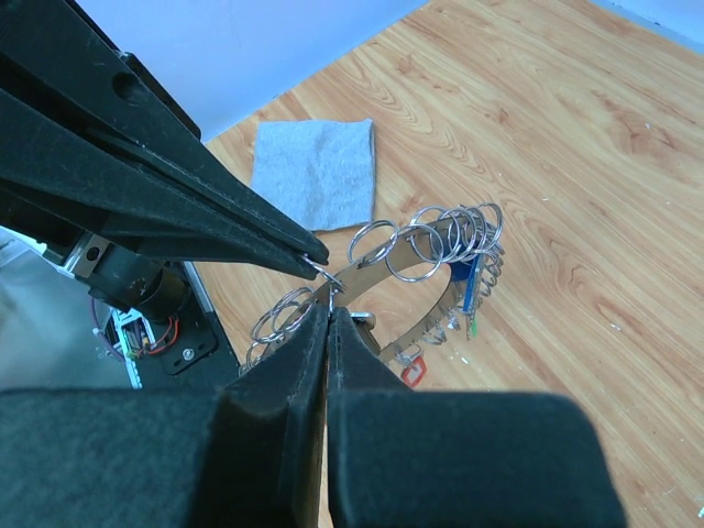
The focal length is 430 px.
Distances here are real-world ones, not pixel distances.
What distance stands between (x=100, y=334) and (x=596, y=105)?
0.722 metres

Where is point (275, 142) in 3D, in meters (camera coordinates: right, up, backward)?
(-0.107, 0.174, -0.625)

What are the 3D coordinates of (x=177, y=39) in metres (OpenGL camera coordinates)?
(-0.256, 0.332, -0.634)

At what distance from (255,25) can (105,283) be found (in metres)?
0.478

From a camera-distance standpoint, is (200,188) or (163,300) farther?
(163,300)

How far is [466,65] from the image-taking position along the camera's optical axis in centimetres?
64.5

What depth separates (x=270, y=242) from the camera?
0.475ft

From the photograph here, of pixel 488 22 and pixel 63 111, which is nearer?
pixel 63 111

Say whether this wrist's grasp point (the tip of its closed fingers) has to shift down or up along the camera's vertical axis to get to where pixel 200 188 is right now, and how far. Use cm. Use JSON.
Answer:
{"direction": "up", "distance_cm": 4.2}

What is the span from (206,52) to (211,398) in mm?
750

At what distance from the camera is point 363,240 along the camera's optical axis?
1.782 ft

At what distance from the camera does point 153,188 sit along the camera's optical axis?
12.6 cm

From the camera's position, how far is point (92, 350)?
1.853 feet

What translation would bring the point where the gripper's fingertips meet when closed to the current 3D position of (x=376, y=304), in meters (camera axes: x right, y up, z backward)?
(0.039, -0.030, -0.350)

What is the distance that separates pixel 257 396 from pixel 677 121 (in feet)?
2.088

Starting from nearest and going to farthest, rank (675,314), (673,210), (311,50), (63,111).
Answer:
(63,111), (675,314), (673,210), (311,50)

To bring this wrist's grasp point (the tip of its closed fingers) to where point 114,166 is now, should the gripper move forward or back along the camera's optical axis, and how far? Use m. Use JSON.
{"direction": "back", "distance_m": 0.029}

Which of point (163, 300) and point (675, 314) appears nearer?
point (675, 314)

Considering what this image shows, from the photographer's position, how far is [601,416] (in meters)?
0.393

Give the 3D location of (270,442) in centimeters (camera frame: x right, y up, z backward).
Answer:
(-0.9, -2.0, -4.6)

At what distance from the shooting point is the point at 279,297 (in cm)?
53.4

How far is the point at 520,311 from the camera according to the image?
1.495 feet

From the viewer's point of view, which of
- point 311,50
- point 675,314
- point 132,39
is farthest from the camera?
point 311,50

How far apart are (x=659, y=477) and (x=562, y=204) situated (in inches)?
11.37

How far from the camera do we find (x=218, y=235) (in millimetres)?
137

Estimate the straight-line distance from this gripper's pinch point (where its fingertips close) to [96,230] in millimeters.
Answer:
89

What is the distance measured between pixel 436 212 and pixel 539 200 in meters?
0.123
